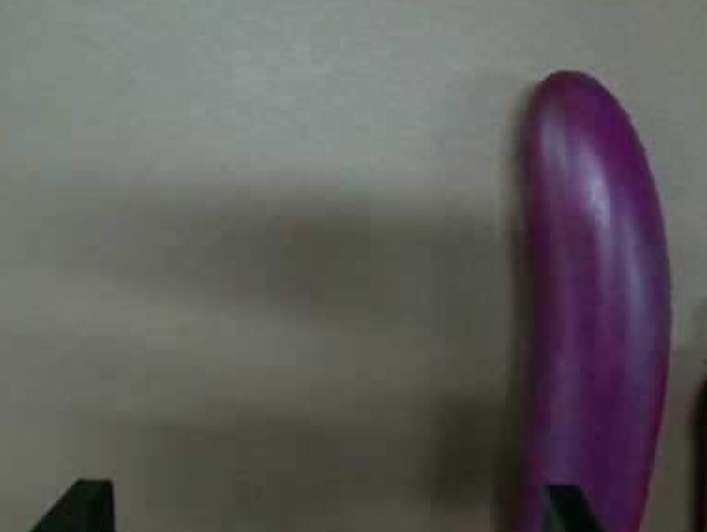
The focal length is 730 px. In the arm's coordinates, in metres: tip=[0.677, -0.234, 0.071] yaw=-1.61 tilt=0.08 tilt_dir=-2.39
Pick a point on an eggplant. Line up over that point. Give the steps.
Eggplant: pixel (590, 328)
Going straight down, the gripper lands at: (332, 382)
Offset right in the image ≈ 0.074 m
Offset up in the image ≈ 0.025 m
Image right, in the arm's axes = (cos(yaw), sin(yaw)) = (cos(-1.61), sin(-1.61)) = (-0.039, -0.999)
Image up, in the arm's axes = (-sin(yaw), cos(yaw)) = (0.999, -0.039)
Move = offset right × image right + offset up × image up = 0.074 × (-0.039, -0.999) + 0.025 × (0.999, -0.039) = (0.022, -0.075) m
Target = tip + move = (0.677, -0.234) + (0.022, -0.075) = (0.699, -0.309) m
Distance to move = √(0.022² + (-0.075)²) = 0.078 m
Lined up to begin with (within 0.02 m)? 0.078 ≥ 0.02, so no
